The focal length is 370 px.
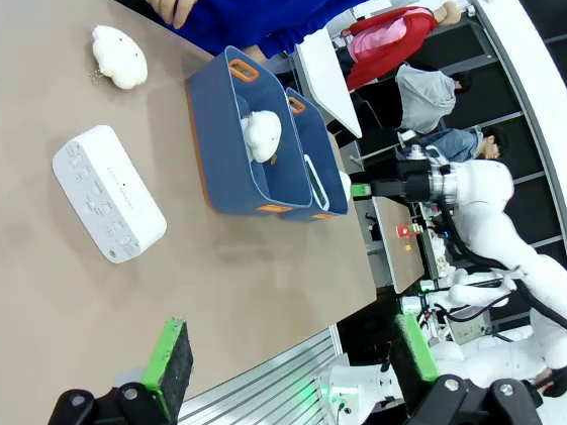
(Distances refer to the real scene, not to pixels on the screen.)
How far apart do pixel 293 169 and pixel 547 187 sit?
4.235 metres

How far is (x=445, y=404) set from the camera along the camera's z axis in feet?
0.273

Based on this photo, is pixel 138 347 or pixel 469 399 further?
pixel 138 347

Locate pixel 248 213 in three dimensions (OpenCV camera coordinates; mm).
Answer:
(-60, 2, 616)

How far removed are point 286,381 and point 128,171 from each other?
0.688 metres

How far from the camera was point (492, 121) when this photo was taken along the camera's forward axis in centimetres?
382.5

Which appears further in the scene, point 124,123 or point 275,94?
point 275,94

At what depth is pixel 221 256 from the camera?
549 millimetres

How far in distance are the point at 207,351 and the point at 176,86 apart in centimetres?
41.5

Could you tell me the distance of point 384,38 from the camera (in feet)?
6.623

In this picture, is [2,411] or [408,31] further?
[408,31]

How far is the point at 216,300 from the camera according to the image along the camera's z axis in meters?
0.508

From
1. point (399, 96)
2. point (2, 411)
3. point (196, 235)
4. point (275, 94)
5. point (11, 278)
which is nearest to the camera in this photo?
point (2, 411)

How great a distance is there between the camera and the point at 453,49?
3796 mm

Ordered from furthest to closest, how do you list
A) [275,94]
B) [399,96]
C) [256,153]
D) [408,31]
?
[399,96] → [408,31] → [275,94] → [256,153]

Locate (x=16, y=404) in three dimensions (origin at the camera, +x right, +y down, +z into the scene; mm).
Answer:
(-234, 163, 226)

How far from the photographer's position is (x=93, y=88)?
41.0 cm

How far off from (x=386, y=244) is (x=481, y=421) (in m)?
1.980

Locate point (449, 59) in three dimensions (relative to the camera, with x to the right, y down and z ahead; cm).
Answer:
(197.4, -186.9, 384.5)

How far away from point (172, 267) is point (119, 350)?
0.446 ft

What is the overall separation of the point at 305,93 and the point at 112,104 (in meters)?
1.019

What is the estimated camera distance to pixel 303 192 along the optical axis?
681 millimetres

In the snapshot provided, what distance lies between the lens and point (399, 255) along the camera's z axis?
2.175 meters
